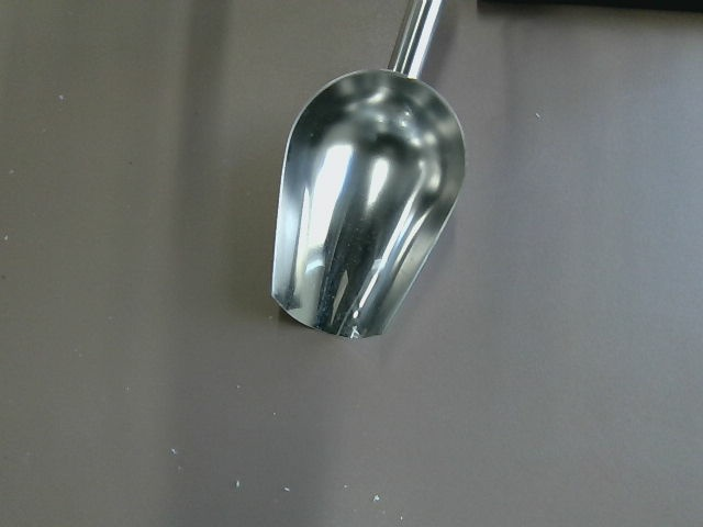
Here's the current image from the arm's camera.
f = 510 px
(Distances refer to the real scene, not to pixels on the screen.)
Let me check the distance from pixel (611, 243) to pixel (23, 172). Approx. 37 centimeters.
Give me the depth of pixel (611, 243). Approx. 30 centimeters.
Depth to pixel (316, 262), please. Approx. 29 centimeters.
